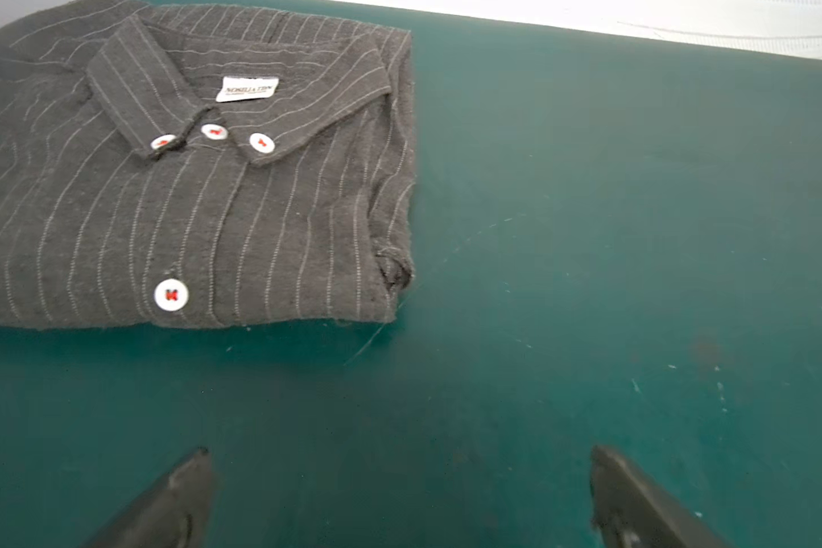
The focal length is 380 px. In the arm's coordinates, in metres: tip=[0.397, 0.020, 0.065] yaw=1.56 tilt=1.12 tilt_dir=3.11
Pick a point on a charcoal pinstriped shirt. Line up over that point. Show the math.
Charcoal pinstriped shirt: at (38, 192)
Going straight down, the gripper lands at: (392, 507)
Gap right in the picture ≈ -0.153 m
Gap up in the picture ≈ 0.104 m
Picture right, in the arm's axes = (cos(yaw), sin(yaw)) = (cos(1.56), sin(1.56)) = (0.011, 1.000)
Picture up, in the arm's axes = (-sin(yaw), cos(yaw)) = (-1.000, 0.011)
Move = gap right × picture right + gap up × picture up = -0.153 × (0.011, 1.000) + 0.104 × (-1.000, 0.011) = (-0.106, -0.152) m
New position = tip + move = (0.397, 0.020) + (-0.106, -0.152) = (0.291, -0.132) m
Length of the move = √((-0.106)² + (-0.152)²) = 0.185 m
Lined up already (within 0.02 m)? 0.185 ≥ 0.02, so no
